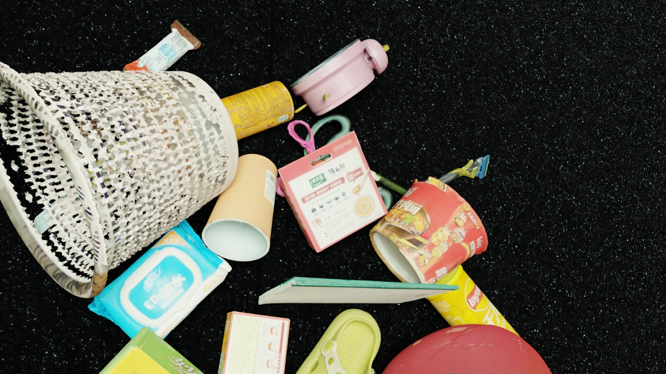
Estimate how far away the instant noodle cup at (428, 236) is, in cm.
66.4
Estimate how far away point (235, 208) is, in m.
0.551
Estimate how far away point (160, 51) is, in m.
0.618
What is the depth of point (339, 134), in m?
0.680
